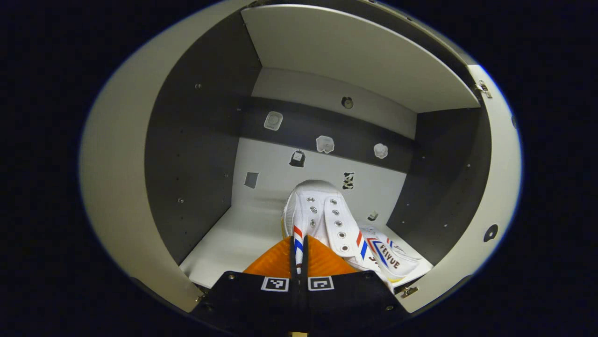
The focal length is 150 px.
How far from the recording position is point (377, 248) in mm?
209

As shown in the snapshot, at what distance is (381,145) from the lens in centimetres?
33.2

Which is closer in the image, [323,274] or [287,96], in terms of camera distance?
[323,274]

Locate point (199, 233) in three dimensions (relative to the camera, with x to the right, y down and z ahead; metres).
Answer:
(-0.170, 0.124, 0.191)

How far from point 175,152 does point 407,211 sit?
1.646 feet

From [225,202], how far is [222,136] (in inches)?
7.17

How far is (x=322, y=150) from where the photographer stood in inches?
13.13

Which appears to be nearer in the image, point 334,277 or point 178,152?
point 334,277

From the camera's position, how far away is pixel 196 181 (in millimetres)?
181

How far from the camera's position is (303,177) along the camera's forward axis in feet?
1.14

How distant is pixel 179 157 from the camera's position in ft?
0.43

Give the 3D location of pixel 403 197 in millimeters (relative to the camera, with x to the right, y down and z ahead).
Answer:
(305, 92, 348)

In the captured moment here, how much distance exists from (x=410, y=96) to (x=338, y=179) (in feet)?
1.06

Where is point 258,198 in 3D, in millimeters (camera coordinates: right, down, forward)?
(-100, 80, 357)

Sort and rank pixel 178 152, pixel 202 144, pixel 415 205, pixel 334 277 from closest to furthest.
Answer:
pixel 334 277 < pixel 178 152 < pixel 202 144 < pixel 415 205

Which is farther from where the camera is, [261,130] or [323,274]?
[261,130]

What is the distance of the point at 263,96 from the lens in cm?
30.9

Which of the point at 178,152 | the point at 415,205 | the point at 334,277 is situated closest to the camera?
the point at 334,277

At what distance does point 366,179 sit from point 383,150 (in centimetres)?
9.8

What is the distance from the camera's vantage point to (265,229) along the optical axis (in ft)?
1.00

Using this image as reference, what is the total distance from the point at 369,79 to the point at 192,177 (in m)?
0.42

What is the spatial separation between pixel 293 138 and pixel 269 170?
0.326 feet

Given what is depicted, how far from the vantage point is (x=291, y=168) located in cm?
34.2
